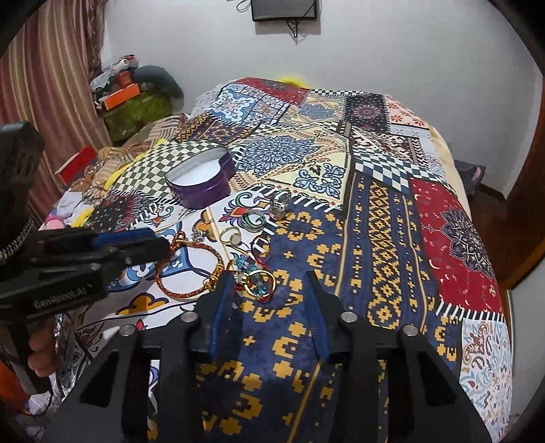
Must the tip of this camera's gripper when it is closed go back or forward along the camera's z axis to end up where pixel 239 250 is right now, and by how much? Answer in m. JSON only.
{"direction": "forward", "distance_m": 0.035}

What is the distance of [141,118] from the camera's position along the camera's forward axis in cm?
123.0

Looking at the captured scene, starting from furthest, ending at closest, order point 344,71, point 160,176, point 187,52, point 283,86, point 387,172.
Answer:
point 187,52 → point 344,71 → point 283,86 → point 160,176 → point 387,172

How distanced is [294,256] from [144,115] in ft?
5.514

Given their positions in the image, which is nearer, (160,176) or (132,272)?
(132,272)

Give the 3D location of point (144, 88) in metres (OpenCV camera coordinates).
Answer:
(-0.902, -1.021, 1.126)

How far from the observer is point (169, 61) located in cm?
117.7

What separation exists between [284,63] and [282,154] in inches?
48.31

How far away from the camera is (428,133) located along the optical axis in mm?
425

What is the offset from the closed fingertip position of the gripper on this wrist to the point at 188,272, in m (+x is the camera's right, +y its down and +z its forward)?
(-0.059, -0.001, 0.019)

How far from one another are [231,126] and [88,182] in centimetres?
69.7

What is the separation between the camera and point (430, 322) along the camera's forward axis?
10.4 cm

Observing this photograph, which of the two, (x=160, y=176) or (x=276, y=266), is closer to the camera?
(x=276, y=266)

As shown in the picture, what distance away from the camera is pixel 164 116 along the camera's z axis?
1.449 m

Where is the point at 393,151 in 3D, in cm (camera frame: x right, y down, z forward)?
(29.4, -16.8, 39.7)

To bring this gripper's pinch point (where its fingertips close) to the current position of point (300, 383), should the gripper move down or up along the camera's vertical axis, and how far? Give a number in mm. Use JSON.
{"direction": "down", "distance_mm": 39}

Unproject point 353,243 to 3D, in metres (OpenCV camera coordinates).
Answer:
(0.071, 0.015, 0.161)

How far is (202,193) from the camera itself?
0.236 meters

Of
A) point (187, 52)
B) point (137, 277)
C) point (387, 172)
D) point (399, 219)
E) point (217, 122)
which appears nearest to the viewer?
point (137, 277)

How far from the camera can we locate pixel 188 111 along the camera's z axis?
1541 millimetres

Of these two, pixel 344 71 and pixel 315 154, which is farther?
pixel 344 71

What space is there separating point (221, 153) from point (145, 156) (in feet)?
0.684

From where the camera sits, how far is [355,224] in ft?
0.626

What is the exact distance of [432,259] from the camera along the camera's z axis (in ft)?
0.503

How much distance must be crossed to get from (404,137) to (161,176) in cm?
59.6

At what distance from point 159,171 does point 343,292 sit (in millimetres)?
346

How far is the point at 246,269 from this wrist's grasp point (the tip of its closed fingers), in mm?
24
